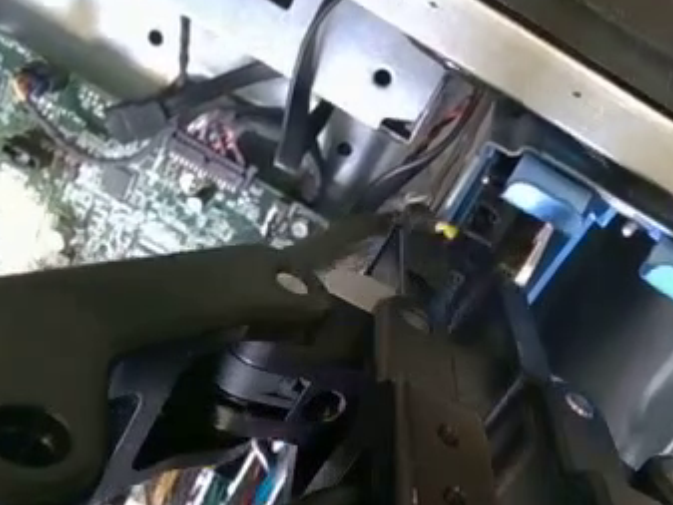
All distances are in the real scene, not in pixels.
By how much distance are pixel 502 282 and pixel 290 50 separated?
0.10 m

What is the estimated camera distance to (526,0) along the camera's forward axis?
0.13 meters

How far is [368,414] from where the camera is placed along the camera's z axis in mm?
99

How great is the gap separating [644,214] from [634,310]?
0.205 ft

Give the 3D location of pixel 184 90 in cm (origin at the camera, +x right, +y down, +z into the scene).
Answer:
(-5.2, -5.6, 28.9)

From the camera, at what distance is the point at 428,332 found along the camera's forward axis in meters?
0.12

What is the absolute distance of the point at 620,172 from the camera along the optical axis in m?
0.15

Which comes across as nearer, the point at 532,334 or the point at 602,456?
the point at 602,456

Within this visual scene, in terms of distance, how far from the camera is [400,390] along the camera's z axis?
99 mm

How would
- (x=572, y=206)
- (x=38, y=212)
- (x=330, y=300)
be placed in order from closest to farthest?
(x=330, y=300) → (x=572, y=206) → (x=38, y=212)

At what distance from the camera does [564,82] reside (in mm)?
132

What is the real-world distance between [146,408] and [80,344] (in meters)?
0.01

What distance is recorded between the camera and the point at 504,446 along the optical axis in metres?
0.12

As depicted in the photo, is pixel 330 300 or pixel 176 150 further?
pixel 176 150

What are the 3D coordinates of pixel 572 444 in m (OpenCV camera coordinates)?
(0.033, 0.027, 0.107)

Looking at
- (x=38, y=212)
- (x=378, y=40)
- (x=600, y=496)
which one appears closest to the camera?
(x=600, y=496)

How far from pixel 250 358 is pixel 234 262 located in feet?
0.05

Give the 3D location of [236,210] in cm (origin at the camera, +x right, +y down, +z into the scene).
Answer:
(-3.8, -1.6, 31.8)

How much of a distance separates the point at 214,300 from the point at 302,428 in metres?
0.02

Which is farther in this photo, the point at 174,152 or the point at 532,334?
the point at 174,152

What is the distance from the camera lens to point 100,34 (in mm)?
319

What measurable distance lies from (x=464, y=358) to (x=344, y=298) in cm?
2.8

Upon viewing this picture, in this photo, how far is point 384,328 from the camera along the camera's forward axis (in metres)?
0.12
